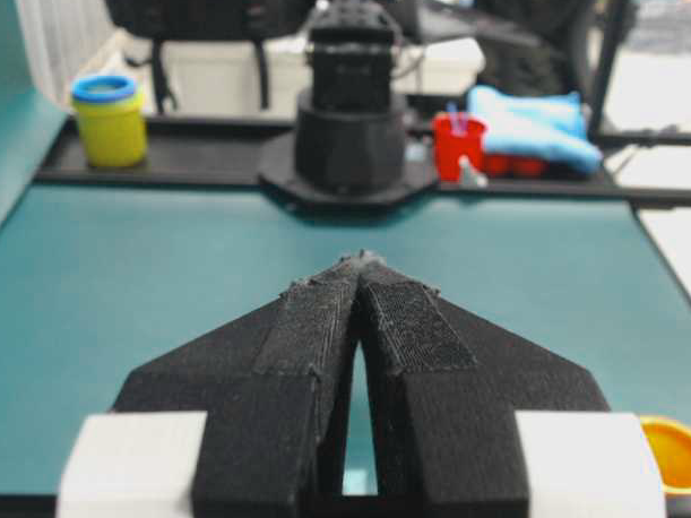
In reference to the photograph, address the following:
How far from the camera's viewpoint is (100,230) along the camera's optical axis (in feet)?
2.525

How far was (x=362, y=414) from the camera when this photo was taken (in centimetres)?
54.0

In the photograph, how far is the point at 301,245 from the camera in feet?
2.461

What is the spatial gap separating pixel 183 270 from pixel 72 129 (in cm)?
43.2

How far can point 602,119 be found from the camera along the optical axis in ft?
3.303

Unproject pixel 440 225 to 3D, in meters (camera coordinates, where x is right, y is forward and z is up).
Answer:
(0.105, 0.797, 0.037)

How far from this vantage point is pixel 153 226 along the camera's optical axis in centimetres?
77.8

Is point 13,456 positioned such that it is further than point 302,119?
No

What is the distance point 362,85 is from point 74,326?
0.392m

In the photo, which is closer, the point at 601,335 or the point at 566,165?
the point at 601,335

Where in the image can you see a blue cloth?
(532, 121)

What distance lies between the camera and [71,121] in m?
1.036

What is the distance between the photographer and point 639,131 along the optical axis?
1.016 meters

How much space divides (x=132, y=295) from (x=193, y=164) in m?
0.300

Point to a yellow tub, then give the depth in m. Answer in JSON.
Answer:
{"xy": [109, 121], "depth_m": 0.874}

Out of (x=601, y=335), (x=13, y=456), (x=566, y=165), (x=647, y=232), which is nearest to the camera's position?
(x=13, y=456)

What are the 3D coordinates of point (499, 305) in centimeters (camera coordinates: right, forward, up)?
(14.2, 66.5, -4.3)

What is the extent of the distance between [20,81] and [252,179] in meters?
0.332

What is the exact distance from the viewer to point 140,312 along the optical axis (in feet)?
2.102
